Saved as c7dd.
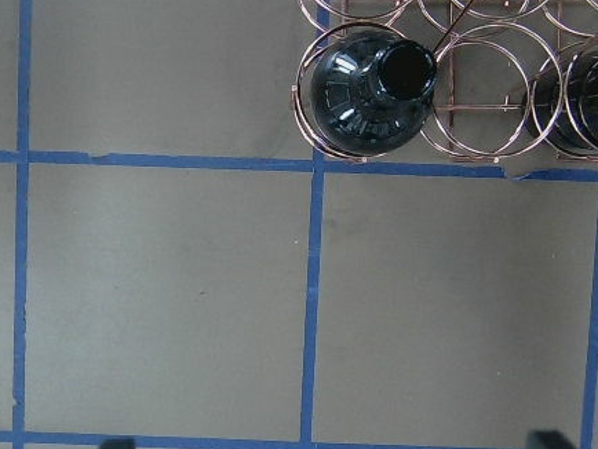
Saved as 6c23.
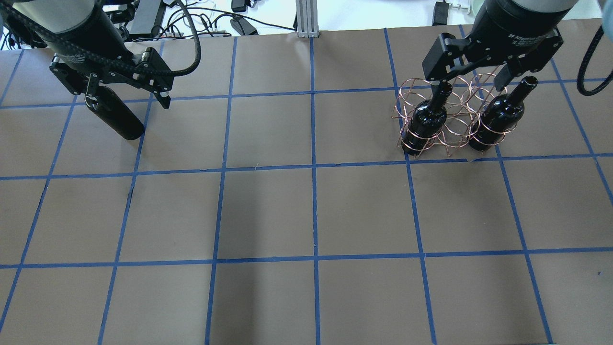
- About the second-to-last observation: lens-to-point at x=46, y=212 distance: 21 inches
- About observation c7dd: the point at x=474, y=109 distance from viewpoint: 21 inches
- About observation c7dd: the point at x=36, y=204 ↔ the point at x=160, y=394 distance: 8 inches
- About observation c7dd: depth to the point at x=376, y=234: 21 inches
